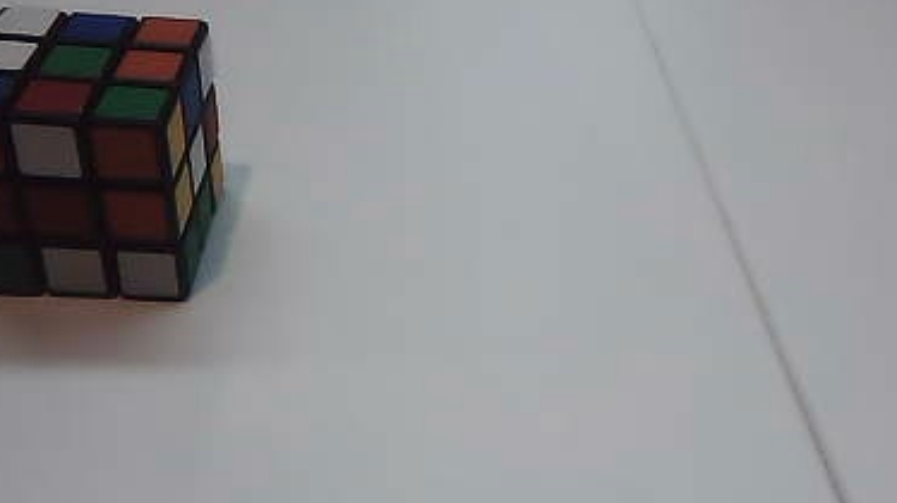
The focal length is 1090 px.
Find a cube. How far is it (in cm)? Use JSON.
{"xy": [73, 125], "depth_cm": 26.4}
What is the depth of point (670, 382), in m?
0.29
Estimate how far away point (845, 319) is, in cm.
32.1
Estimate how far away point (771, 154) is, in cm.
39.0
